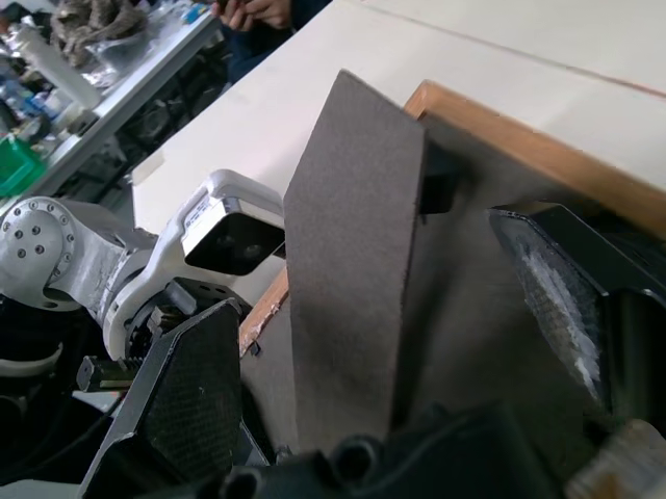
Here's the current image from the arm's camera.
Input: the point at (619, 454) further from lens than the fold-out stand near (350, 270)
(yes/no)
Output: No
